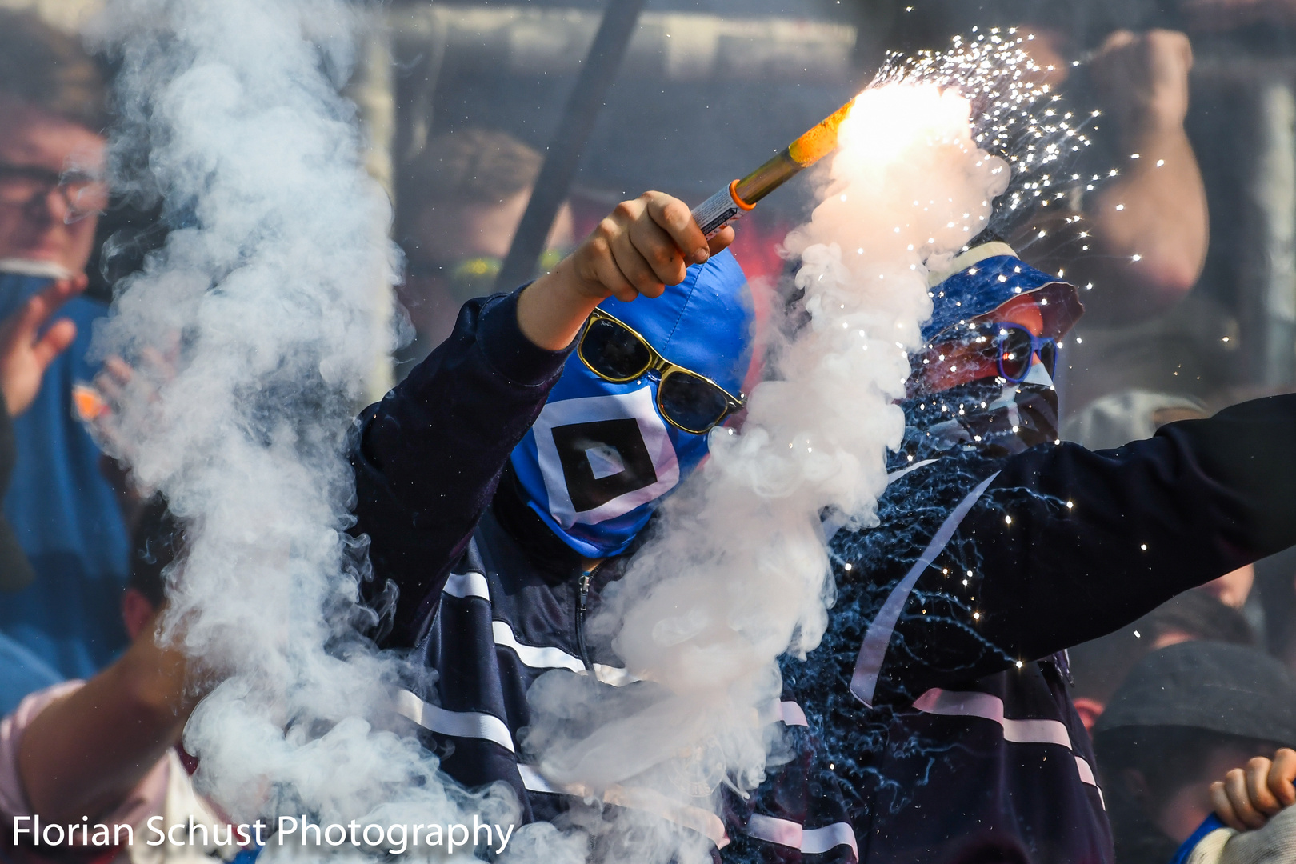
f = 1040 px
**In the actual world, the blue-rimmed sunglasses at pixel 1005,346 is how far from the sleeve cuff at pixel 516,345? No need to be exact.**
About 47 cm.

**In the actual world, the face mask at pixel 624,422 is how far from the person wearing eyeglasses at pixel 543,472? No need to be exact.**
About 8 cm.

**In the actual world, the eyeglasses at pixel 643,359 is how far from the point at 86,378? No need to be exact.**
About 54 cm.

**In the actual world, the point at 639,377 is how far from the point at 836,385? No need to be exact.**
About 18 cm.

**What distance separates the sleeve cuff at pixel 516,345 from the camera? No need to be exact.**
The camera is 69 cm from the sleeve cuff at pixel 516,345.

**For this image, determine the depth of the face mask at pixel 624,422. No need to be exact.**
Somewhere near 87 cm.

